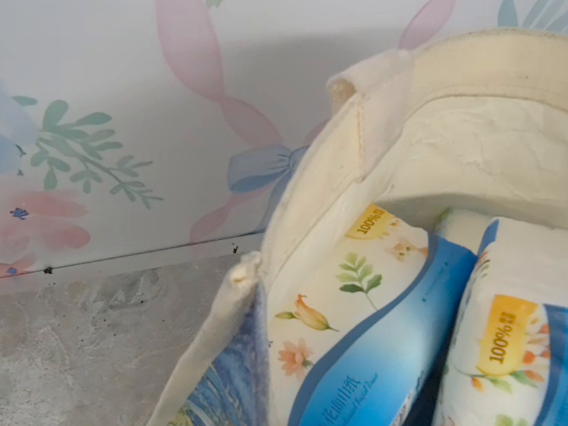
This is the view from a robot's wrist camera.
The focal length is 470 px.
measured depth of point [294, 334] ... 18 cm.
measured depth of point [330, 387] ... 16 cm.
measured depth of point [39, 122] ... 30 cm.
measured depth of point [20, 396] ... 32 cm.
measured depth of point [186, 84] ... 32 cm.
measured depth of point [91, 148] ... 33 cm.
